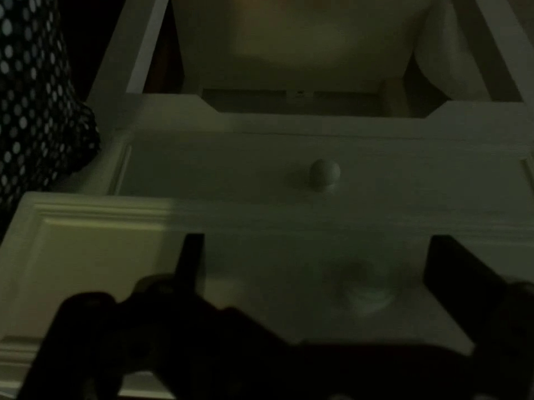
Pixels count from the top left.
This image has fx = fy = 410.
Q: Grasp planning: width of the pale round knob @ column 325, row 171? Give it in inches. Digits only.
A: 0.7
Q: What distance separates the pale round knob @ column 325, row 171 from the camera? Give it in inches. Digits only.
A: 10.1
